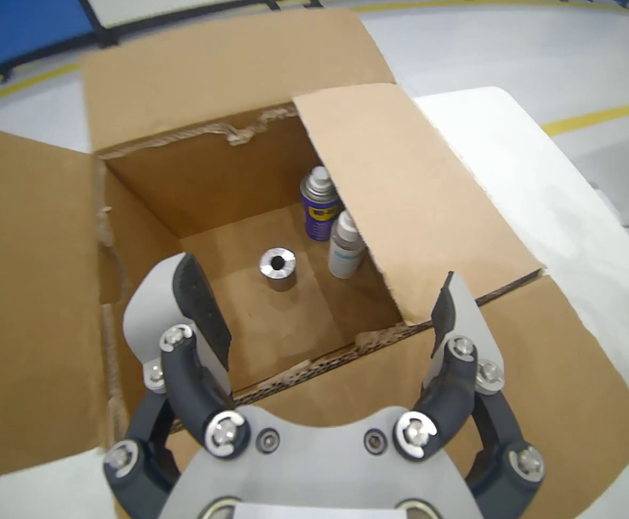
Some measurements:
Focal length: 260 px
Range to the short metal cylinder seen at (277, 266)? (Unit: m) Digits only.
0.305
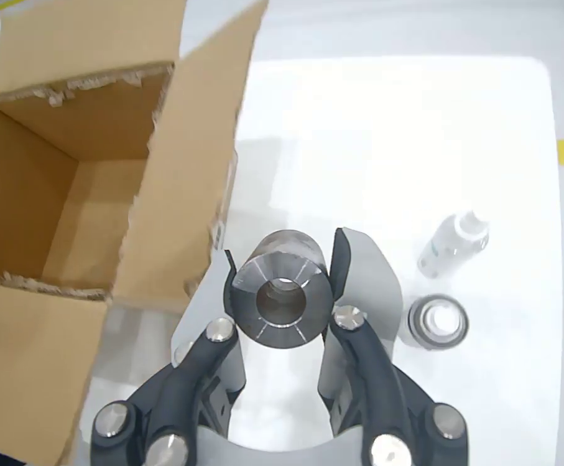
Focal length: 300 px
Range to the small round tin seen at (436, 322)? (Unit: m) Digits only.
0.218
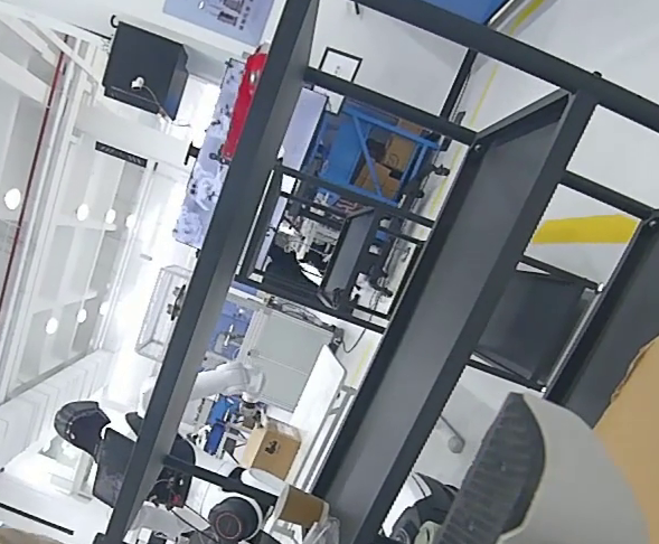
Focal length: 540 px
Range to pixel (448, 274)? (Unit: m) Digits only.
0.847
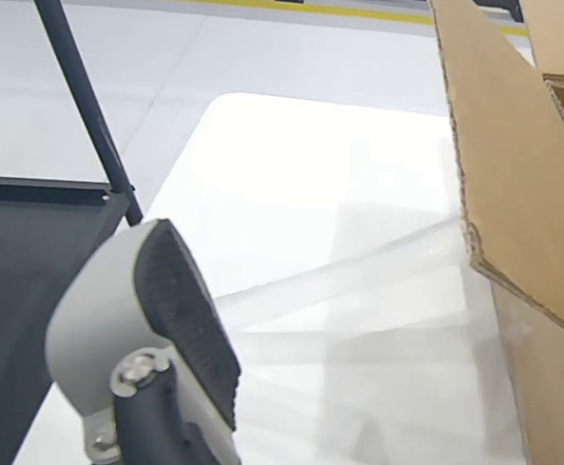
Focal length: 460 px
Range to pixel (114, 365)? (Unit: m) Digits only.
0.096
